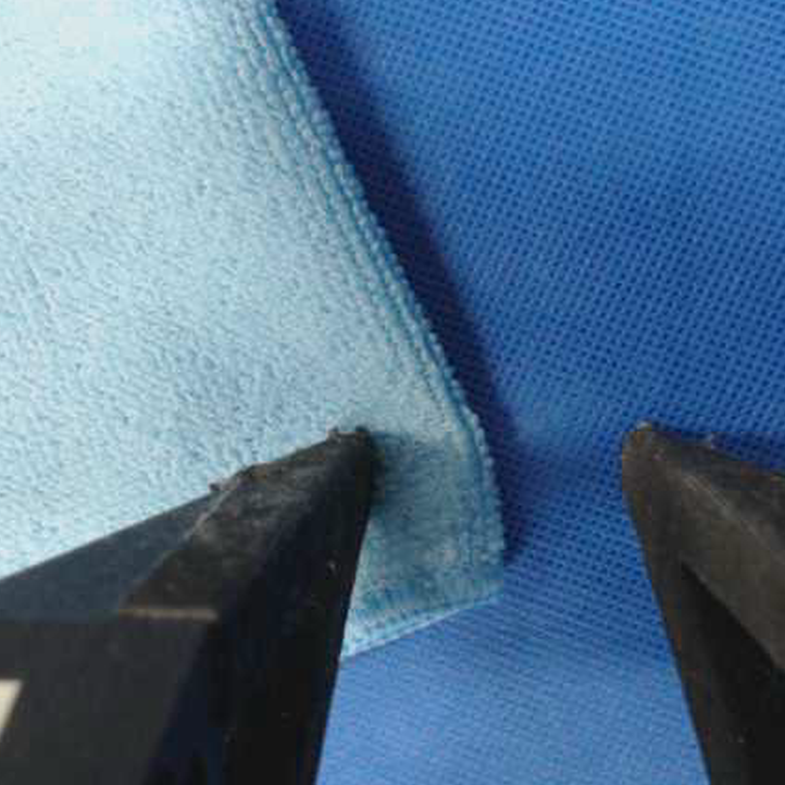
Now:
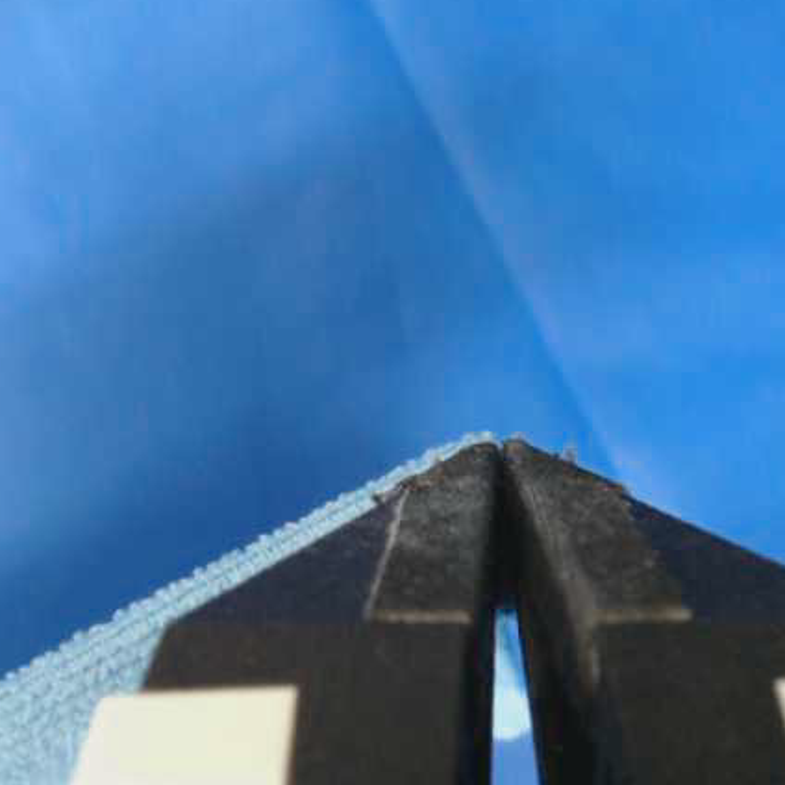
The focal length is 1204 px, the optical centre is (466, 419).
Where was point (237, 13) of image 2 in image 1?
out of view
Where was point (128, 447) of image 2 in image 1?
out of view
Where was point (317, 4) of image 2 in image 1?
out of view
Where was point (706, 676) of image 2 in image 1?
on the gripper
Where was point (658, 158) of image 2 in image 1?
out of view
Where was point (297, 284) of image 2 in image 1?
out of view
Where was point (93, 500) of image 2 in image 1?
out of view
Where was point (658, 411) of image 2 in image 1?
out of view
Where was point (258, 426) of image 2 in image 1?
out of view
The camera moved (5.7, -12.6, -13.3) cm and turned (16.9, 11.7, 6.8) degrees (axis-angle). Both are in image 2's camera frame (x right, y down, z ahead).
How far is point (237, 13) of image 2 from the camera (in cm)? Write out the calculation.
Same point in image 1: out of view, so can't triangulate
Depth ≈ 34.9 cm
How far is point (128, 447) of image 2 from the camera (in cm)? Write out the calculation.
Same point in image 1: out of view, so can't triangulate
Depth ≈ 32.4 cm
